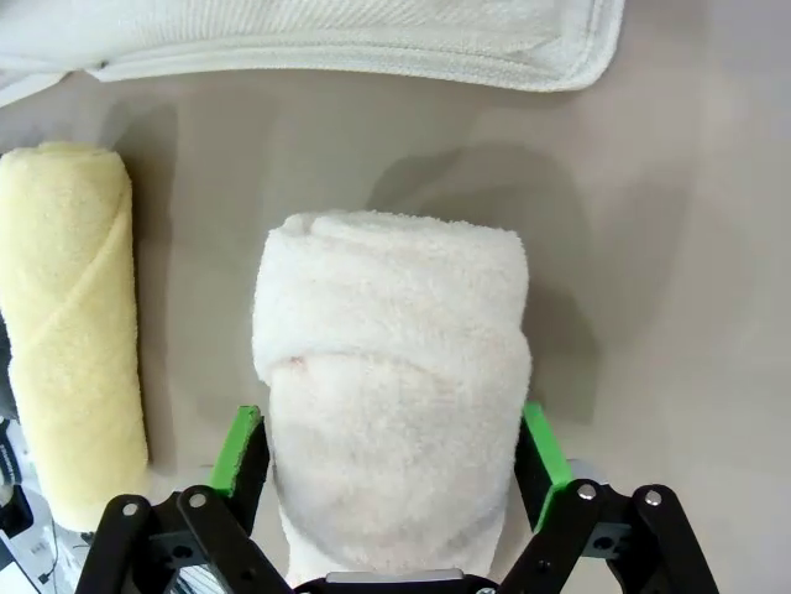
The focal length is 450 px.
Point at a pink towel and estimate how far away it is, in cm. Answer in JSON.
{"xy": [389, 373], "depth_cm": 9.8}
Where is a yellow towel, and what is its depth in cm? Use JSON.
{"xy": [68, 335], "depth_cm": 17.1}
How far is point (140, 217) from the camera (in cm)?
20.7
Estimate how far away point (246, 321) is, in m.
0.192
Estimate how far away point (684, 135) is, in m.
0.114
